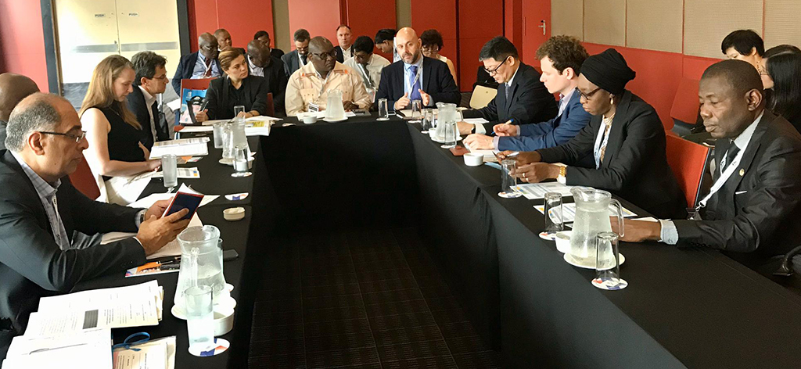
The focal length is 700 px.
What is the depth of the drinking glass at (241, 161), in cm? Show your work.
Endpoints: (245, 146), (241, 176)
Actual size ≈ 15.9 cm
Size in the image = √((245 - 241)² + (176 - 146)²) = 30 px
Depth = focal length · actual size / size in the image = 700 · 15.9 / 30 = 371.0 cm
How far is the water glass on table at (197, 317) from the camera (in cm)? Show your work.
Endpoints: (194, 286), (200, 356)
Actual size ≈ 16.5 cm
Size in the image = √((200 - 194)² + (356 - 286)²) = 70 px
Depth = focal length · actual size / size in the image = 700 · 16.5 / 70 = 165.0 cm
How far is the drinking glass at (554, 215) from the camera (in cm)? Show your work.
Endpoints: (552, 192), (554, 233)
Actual size ≈ 13.7 cm
Size in the image = √((554 - 552)² + (233 - 192)²) = 41 px
Depth = focal length · actual size / size in the image = 700 · 13.7 / 41 = 233.9 cm
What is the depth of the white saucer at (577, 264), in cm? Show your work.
Endpoints: (564, 261), (625, 261)
Actual size ≈ 17.7 cm
Size in the image = 625 - 564 = 61 px
Depth = focal length · actual size / size in the image = 700 · 17.7 / 61 = 203.1 cm
